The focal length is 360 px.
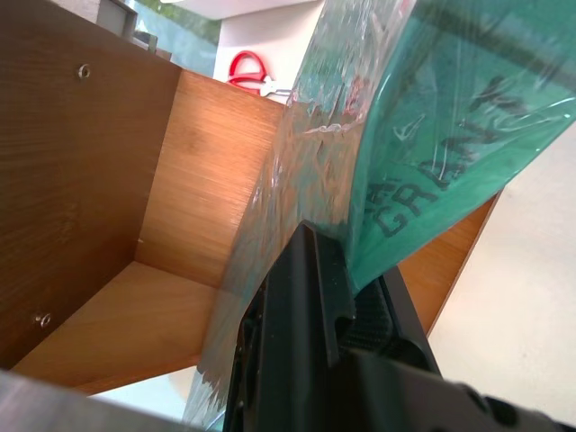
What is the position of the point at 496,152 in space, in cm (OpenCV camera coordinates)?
(4.4, -1.4, 7.5)

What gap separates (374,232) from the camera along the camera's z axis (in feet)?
0.245

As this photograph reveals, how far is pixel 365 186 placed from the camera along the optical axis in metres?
0.074

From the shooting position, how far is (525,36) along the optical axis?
0.074 metres

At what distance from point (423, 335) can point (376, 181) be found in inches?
1.25

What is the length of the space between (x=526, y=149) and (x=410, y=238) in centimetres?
3.2

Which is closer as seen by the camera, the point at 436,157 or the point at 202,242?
the point at 436,157

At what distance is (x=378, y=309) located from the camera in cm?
6.9

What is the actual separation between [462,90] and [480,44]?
0.010 m

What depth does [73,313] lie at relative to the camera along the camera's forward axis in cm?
31.8

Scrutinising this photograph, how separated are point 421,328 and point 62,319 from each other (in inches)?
12.88

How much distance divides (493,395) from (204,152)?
1.171 feet

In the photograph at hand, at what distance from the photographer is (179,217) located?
420mm

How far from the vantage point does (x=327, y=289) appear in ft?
0.213

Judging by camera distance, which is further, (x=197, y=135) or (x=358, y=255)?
(x=197, y=135)

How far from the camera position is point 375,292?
7.2cm

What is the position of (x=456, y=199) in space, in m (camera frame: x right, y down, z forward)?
(0.035, -0.004, 0.074)

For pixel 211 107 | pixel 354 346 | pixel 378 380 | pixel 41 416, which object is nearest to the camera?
pixel 378 380

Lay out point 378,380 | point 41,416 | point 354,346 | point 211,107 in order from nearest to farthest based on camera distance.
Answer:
point 378,380
point 354,346
point 41,416
point 211,107

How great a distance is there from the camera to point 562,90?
0.244ft

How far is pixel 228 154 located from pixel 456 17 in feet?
1.119

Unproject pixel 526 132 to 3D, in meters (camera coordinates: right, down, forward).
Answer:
(0.051, -0.018, 0.075)

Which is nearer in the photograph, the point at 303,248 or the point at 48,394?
the point at 303,248
